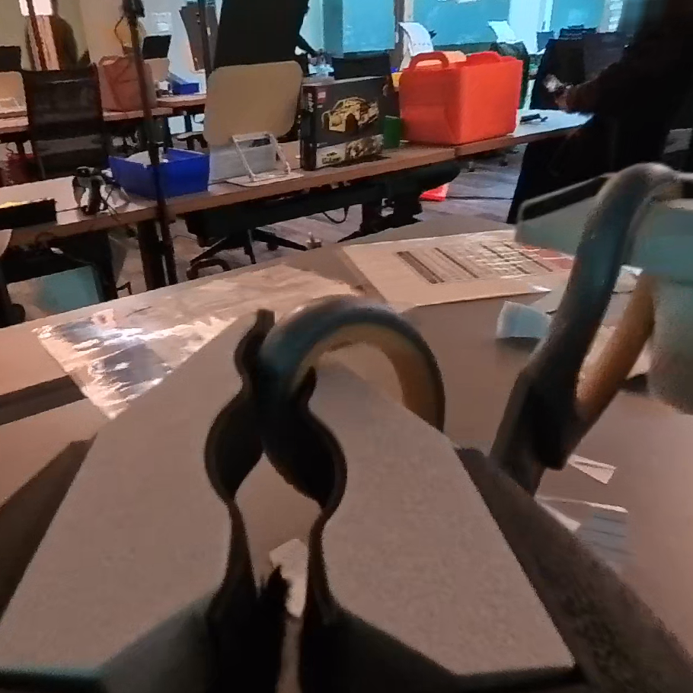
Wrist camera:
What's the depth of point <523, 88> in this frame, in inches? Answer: 204.2
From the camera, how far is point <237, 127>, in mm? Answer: 2002
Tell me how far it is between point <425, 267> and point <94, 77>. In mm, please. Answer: 3678
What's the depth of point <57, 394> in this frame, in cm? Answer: 44.7
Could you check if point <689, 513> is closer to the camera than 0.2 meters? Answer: No.
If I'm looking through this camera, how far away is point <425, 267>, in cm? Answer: 69.7
